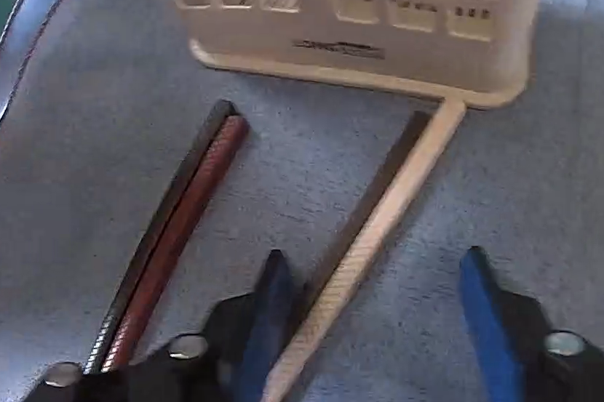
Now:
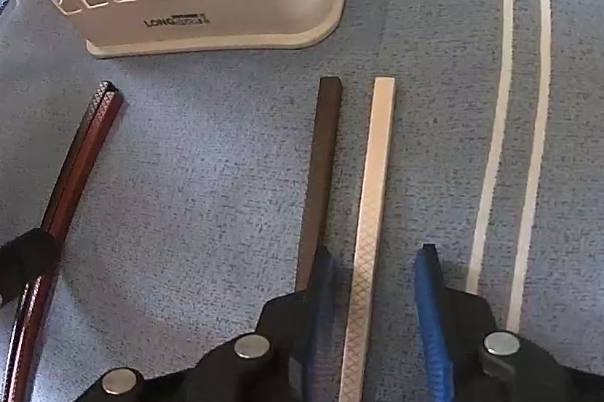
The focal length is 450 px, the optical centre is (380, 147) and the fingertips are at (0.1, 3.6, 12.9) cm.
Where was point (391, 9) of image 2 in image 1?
[582, 84]
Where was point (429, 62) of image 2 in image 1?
out of view
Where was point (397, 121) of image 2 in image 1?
[595, 208]
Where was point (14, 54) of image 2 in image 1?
[88, 38]
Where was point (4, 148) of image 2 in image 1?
[69, 155]
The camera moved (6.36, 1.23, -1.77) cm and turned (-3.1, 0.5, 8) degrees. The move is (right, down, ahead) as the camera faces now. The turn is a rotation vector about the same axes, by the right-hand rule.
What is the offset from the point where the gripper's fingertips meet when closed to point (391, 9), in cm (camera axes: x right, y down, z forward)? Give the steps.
Match in image 1: (582, 84)
Lens distortion: too large to triangulate
Depth by eye ≈ 16.7 cm
Right of the camera ≈ 0.5 cm
Down from the camera ≈ -5.3 cm
From the fingertips = (right, down, depth) - fingertips = (0.5, -5.3, 16.7) - (0.1, 3.6, 12.9) = (0.4, -8.9, 3.8) cm
If I closed now, would that point be between the fingertips? no
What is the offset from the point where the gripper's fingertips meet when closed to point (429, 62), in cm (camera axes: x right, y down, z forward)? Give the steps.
Match in image 1: out of view, so can't triangulate
Depth by eye ≈ 15.4 cm
Right of the camera = (x - centre x) * depth / focal length = (429 - 380) * 15.4 / 450 = 1.7 cm
Down from the camera = (y - centre y) * depth / focal length = (62 - 147) * 15.4 / 450 = -2.9 cm
From the fingertips = (right, down, depth) - fingertips = (1.7, -2.9, 15.4) - (0.1, 3.6, 12.9) = (1.6, -6.5, 2.5) cm
If I closed now, would that point be between the fingertips? no
